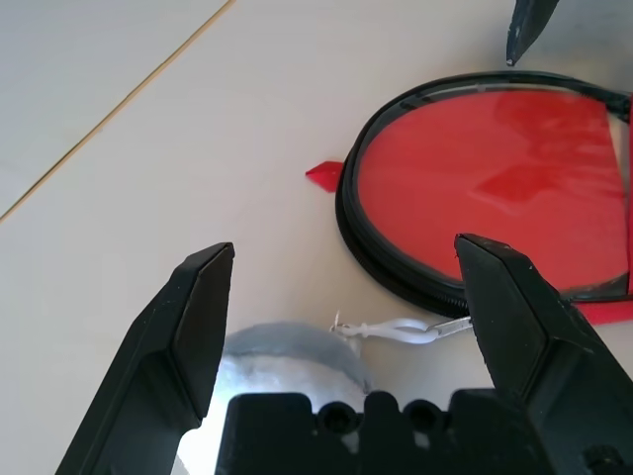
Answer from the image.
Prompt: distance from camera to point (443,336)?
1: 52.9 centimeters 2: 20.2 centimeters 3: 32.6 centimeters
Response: 2

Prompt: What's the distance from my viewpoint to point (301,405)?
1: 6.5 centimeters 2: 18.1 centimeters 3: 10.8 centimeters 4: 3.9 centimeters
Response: 1

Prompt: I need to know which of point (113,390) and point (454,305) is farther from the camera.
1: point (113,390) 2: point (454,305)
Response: 2

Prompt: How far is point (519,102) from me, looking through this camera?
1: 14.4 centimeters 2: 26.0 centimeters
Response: 2

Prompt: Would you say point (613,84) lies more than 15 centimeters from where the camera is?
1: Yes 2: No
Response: 1

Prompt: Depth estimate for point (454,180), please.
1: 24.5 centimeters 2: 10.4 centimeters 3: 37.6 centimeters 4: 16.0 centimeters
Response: 1

